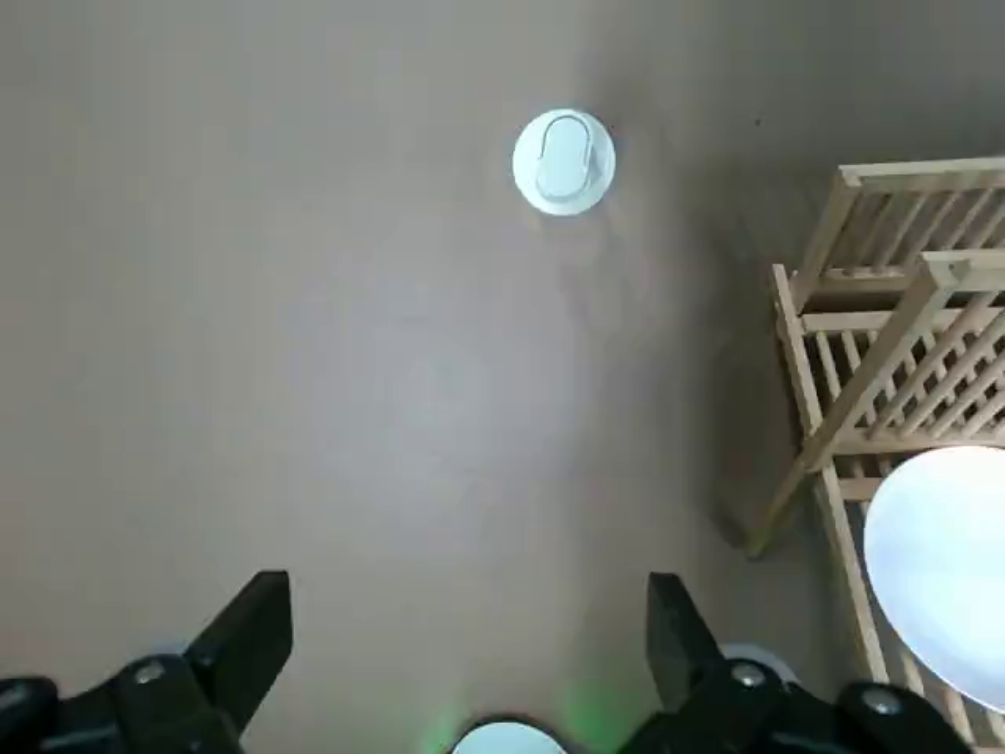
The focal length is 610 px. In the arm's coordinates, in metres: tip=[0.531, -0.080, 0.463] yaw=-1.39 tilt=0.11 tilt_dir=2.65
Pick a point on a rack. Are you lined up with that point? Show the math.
Rack: pixel (880, 363)
Spot straight below the gripper: (535, 339)
Gap right in the image ≈ 0.216 m
Gap up in the image ≈ 0.018 m, ignoring height (the point only appears below the landing spot because of the viewpoint)
Image right, in the arm's axes = (cos(yaw), sin(yaw)) = (cos(-1.39), sin(-1.39)) = (0.180, -0.984)
Image up, in the arm's axes = (-sin(yaw), cos(yaw)) = (0.984, 0.180)
Move = gap right × image right + gap up × image up = 0.216 × (0.180, -0.984) + 0.018 × (0.984, 0.180) = (0.057, -0.209) m
Target = tip + move = (0.531, -0.080) + (0.057, -0.209) = (0.588, -0.289) m
Distance to move = √(0.057² + (-0.209)²) = 0.217 m
Lined up (within 0.02 m)? 0.217 ≥ 0.02, so no
